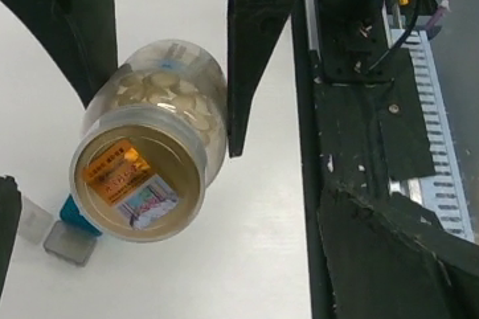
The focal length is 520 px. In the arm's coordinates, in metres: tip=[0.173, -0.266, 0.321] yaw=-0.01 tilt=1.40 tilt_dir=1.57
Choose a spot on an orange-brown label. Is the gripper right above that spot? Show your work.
Orange-brown label: at (121, 170)
Where the gripper would land: (168, 192)
Offset right in the picture ≈ -0.013 m
Offset up in the picture ≈ 0.006 m
Picture right, in the arm's axes = (cos(yaw), sin(yaw)) = (cos(-0.01), sin(-0.01)) = (1.000, -0.010)
Picture up, in the arm's axes = (-sin(yaw), cos(yaw)) = (0.010, 1.000)
Move = offset right × picture right + offset up × picture up = -0.013 × (1.000, -0.010) + 0.006 × (0.010, 1.000) = (-0.013, 0.006) m
New position = tip + move = (0.173, -0.266) + (-0.013, 0.006) = (0.160, -0.260) m
Length of the move = √((-0.013)² + 0.006²) = 0.014 m
Lined up (within 0.02 m)? 0.014 < 0.02, so yes
